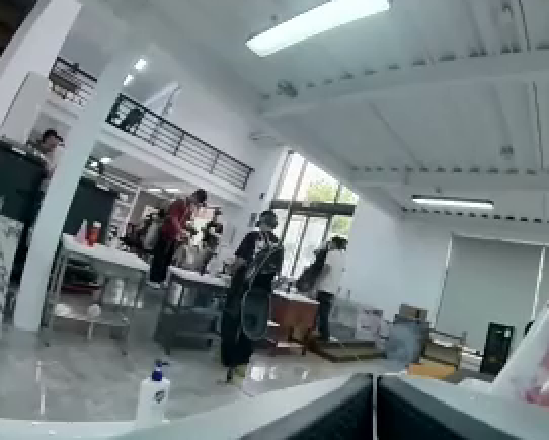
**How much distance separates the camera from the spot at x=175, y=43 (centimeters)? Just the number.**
285.2

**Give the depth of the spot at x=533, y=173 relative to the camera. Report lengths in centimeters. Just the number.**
267.6

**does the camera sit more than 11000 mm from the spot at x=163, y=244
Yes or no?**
no

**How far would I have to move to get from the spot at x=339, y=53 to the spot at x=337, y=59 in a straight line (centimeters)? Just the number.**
7.8

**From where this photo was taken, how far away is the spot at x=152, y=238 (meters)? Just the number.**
4.603

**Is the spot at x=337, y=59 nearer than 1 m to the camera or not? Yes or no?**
no

